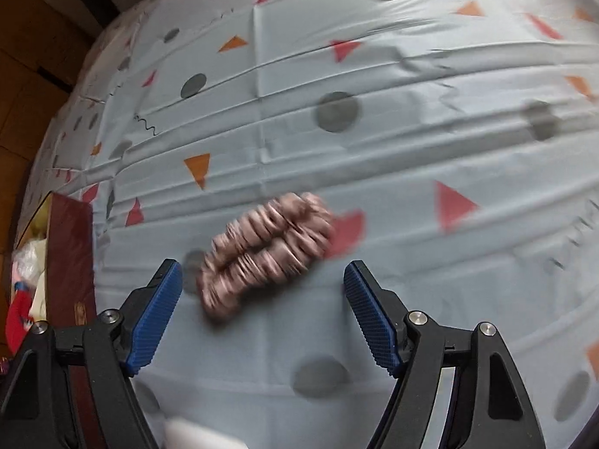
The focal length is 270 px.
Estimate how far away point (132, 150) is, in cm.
24.5
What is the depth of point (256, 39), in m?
0.22
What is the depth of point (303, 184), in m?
0.15
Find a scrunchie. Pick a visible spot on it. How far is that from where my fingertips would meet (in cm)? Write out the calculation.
Where the fingertips would meet: at (263, 264), depth ≈ 12.9 cm
Scrunchie: at (268, 248), depth ≈ 13.0 cm
Forward = object depth − fingertip depth = 13.0 − 12.9 = 0.1 cm
Right of the fingertips ≈ 0.2 cm
Down from the fingertips ≈ -0.8 cm
Distance = √(forward² + right² + down²) = √(0.1² + 0.2² + (-0.8)²) = 0.8 cm
